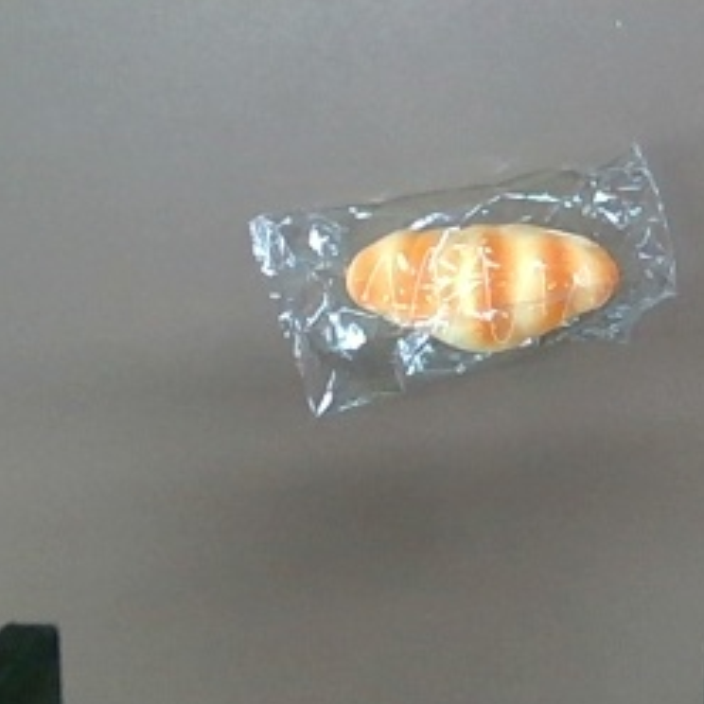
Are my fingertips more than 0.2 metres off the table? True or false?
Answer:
true
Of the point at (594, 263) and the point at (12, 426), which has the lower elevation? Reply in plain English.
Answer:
Of the point at (594, 263) and the point at (12, 426), the point at (12, 426) is lower.
